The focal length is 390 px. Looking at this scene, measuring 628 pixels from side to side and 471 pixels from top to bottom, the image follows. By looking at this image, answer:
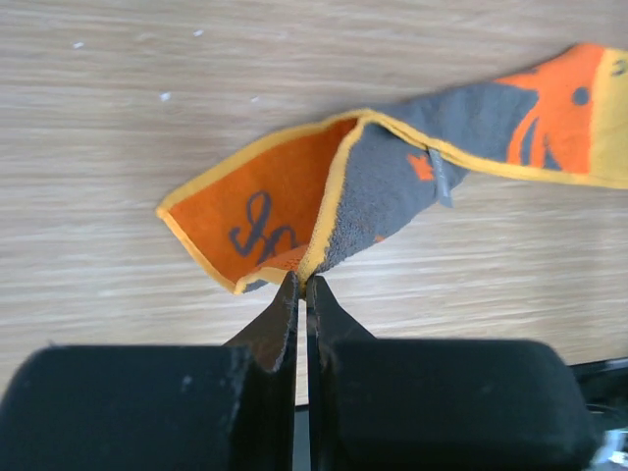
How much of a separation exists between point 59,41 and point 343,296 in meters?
0.286

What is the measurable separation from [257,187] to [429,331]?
0.695ft

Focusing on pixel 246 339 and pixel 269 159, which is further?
pixel 269 159

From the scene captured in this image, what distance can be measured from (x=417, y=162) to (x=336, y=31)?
122 millimetres

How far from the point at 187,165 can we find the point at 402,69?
0.629 feet

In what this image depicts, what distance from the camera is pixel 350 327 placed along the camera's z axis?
9.5 centimetres

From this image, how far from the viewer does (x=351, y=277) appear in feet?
1.117

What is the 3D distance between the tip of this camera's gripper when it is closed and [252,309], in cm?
18.7

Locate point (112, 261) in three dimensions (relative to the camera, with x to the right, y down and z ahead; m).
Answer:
(-0.155, 0.018, 0.292)

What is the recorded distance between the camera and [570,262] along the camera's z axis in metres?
0.395

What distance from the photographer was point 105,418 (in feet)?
0.099

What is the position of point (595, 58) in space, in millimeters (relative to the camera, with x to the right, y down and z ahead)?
(260, -166, 353)

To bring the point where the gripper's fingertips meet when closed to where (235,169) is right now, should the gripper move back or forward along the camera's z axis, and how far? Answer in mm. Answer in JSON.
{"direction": "forward", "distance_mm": 150}

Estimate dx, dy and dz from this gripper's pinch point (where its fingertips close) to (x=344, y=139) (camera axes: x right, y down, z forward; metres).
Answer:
(0.026, -0.091, 0.139)

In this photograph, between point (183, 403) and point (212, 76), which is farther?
point (212, 76)

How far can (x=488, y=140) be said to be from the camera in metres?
0.338

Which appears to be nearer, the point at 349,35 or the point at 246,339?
the point at 246,339

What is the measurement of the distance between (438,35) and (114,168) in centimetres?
28.1

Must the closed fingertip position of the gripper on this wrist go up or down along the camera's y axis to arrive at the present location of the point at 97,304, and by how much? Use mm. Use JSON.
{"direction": "down", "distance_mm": 34}

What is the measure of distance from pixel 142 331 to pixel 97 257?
6.8cm

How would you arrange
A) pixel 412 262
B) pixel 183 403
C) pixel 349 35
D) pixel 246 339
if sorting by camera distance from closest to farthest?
pixel 183 403 → pixel 246 339 → pixel 349 35 → pixel 412 262

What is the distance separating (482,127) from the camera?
1.095 feet

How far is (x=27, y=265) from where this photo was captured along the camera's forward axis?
0.279 metres

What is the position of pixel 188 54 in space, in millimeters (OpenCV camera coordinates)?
(-92, -134, 280)

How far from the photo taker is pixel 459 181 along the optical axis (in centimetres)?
34.3

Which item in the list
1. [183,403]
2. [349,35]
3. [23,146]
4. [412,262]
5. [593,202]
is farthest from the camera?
[593,202]

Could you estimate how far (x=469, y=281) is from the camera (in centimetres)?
37.0
